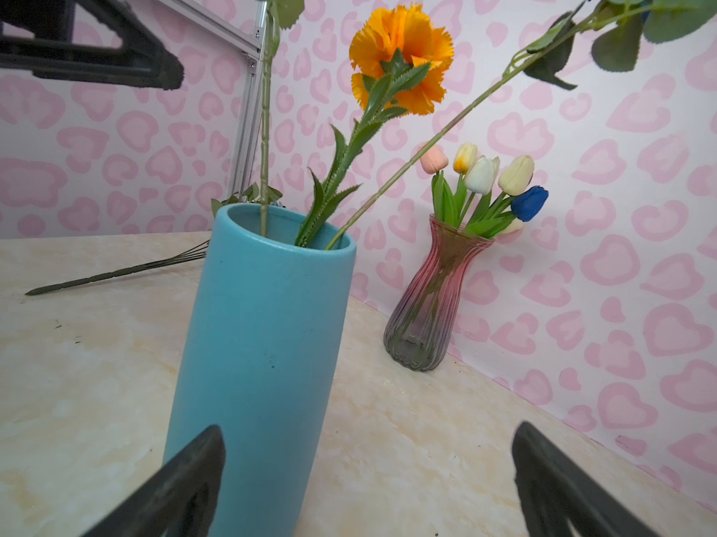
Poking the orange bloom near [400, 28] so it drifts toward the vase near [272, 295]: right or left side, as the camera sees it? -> Right
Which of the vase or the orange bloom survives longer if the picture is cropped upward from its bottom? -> The orange bloom
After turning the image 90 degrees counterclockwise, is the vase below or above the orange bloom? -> Below
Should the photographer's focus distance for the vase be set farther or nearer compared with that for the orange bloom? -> Nearer
